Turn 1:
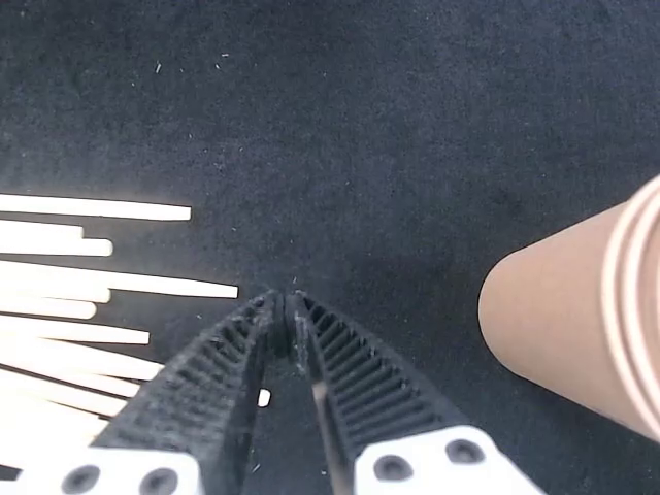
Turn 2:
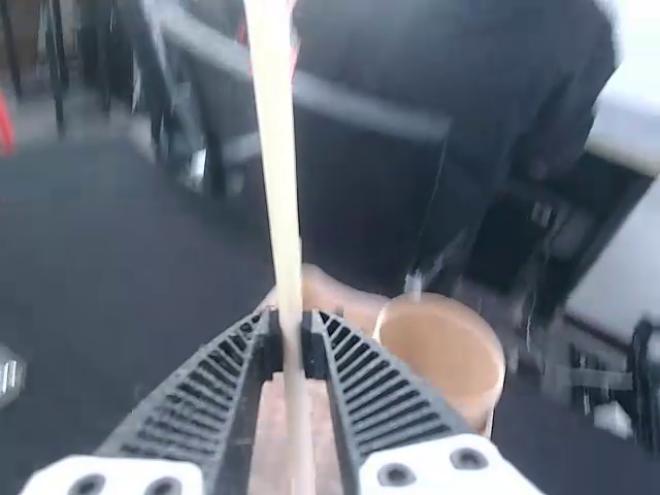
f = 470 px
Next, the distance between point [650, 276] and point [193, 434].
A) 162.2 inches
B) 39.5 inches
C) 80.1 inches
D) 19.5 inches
C
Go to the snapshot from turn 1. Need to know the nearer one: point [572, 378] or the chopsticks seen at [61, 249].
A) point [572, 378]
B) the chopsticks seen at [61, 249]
A
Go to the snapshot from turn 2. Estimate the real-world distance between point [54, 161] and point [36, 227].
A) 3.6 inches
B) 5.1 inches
B
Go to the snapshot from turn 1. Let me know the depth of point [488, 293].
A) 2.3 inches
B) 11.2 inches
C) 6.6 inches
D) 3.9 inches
C
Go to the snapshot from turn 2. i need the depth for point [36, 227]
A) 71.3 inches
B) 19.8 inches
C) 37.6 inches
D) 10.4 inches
B
